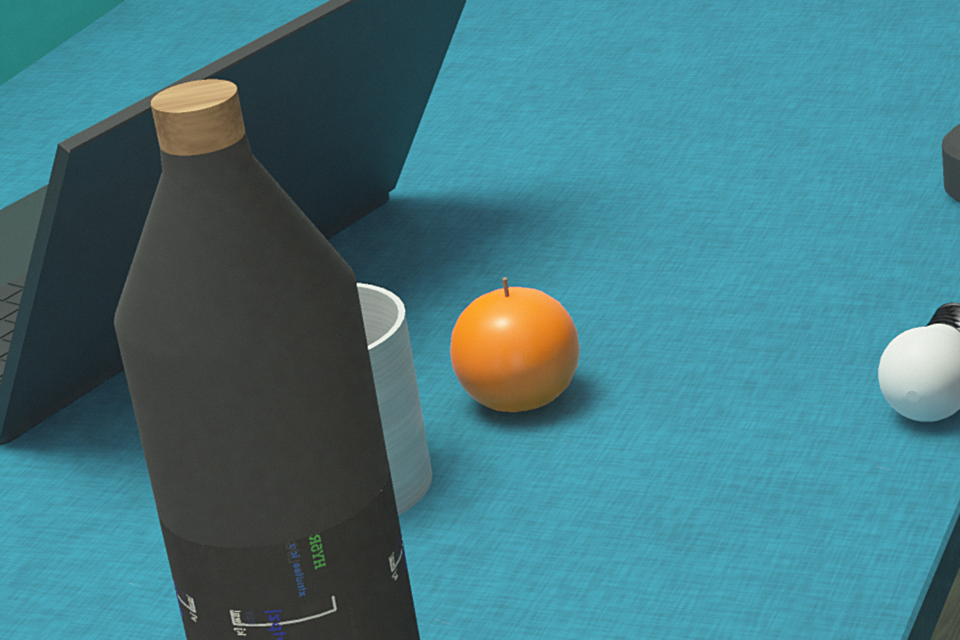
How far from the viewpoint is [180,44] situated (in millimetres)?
1843

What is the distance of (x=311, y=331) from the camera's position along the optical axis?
2.657 feet

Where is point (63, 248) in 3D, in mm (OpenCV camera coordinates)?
(-210, -36, 1178)

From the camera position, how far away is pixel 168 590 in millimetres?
1113

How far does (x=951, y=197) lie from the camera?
138.9 cm

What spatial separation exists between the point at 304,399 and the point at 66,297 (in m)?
0.431

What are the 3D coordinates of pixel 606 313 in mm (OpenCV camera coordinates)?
(71, -4, 1314)

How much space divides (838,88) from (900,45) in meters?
0.084

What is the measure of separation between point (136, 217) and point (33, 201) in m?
0.351

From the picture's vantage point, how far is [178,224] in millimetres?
805

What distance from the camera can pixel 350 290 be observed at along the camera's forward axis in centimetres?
83.0

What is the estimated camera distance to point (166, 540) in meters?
0.863

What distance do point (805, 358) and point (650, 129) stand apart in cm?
35.3

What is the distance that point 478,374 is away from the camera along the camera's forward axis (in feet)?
3.924

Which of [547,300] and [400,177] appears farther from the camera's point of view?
[400,177]

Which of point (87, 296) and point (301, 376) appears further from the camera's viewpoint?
point (87, 296)

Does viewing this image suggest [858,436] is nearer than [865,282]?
Yes

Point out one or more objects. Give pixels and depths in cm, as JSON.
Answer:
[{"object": "laptop", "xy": [301, 124], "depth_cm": 131.7}]
